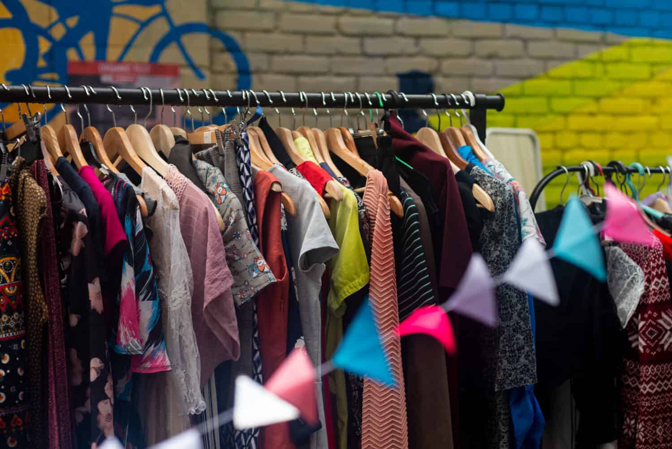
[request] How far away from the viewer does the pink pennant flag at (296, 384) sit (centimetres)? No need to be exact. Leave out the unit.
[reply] 247
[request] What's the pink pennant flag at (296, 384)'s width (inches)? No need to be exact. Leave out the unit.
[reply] 5
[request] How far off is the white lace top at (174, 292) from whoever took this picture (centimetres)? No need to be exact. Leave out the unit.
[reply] 236
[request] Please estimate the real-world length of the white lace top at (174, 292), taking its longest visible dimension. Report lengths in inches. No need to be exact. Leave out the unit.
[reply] 23
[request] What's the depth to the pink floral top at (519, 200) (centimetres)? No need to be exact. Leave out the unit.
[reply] 272
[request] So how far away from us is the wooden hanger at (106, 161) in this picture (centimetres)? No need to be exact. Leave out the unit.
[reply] 257
